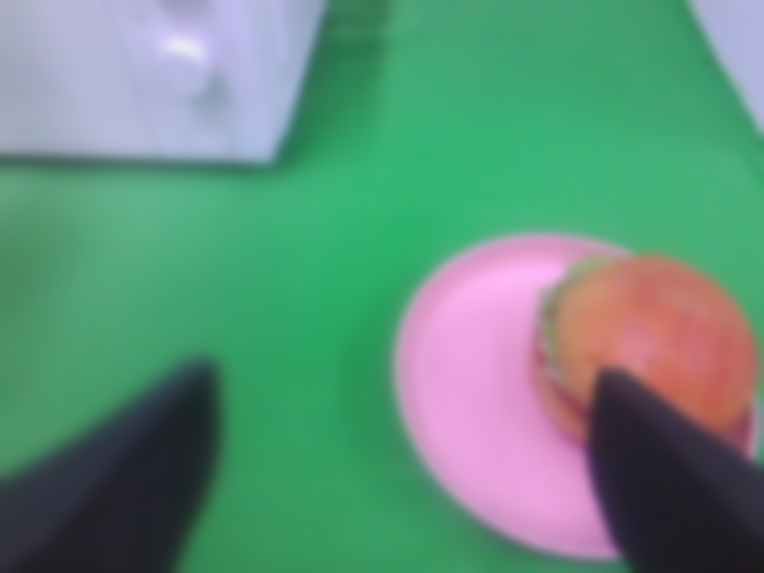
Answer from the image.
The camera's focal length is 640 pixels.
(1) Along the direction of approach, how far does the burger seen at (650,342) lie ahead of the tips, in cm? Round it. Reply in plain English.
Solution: 17 cm ahead.
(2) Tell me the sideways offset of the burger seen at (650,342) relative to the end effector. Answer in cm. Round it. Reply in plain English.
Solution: 12 cm to the right or so.
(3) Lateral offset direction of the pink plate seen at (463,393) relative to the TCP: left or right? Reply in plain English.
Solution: Right, no doubt.
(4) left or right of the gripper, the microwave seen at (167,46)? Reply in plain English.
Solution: The answer is left.
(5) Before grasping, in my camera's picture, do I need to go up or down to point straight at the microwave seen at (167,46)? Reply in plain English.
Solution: Up from the camera's view.
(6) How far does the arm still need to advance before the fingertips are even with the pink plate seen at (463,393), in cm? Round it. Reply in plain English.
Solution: That'd be 23 cm.
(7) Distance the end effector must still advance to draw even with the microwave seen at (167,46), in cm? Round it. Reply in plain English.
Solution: 37 cm.
